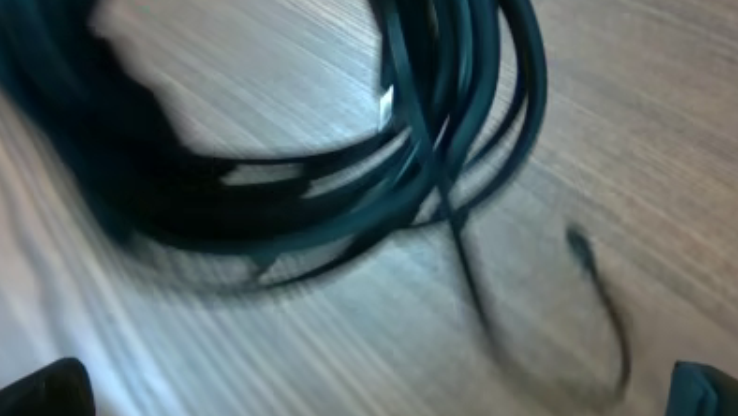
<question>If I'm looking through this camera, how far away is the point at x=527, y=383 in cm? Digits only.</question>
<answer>27.4</answer>
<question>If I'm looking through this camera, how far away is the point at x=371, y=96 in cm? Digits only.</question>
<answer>36.0</answer>
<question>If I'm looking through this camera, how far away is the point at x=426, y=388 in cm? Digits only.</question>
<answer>28.9</answer>
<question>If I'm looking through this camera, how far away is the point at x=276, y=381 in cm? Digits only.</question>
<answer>31.6</answer>
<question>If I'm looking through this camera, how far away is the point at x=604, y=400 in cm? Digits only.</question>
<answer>26.1</answer>
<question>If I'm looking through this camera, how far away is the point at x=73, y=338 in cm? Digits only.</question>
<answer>37.0</answer>
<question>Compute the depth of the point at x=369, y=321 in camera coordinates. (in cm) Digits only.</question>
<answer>31.0</answer>
